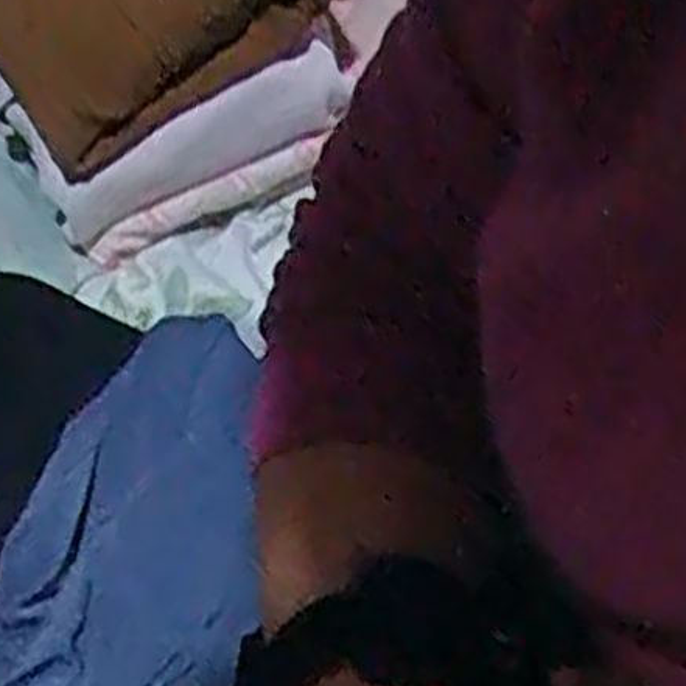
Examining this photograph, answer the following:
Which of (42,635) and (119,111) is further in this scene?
(119,111)

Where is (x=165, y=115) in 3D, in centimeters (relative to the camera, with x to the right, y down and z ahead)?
(-9.0, -11.5, 62.7)

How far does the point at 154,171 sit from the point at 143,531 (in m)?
0.28

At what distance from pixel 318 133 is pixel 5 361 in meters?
0.21

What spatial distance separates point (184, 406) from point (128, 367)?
26 mm

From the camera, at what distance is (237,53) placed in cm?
62.7

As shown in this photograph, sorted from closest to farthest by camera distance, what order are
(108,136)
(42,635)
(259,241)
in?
1. (42,635)
2. (108,136)
3. (259,241)

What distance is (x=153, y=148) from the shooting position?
0.64 meters

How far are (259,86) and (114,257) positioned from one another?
0.12 m

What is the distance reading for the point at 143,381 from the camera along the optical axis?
1.465 feet

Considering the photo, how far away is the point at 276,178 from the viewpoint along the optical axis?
68.1cm

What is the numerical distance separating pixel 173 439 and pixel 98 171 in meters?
0.24

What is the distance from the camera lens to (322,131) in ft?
2.19

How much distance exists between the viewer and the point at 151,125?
62.6cm

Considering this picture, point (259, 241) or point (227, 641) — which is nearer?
point (227, 641)

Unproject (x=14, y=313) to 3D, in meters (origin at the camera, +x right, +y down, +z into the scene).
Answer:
(-0.158, -0.014, 0.587)

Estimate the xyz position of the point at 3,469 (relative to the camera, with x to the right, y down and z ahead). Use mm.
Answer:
(-177, 66, 637)

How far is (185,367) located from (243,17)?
0.25m

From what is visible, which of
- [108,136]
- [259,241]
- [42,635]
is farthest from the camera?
[259,241]

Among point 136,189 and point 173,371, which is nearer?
point 173,371

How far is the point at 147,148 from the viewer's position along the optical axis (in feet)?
2.08

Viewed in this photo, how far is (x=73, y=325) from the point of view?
0.63 m

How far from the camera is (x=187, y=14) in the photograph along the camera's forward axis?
0.63 m
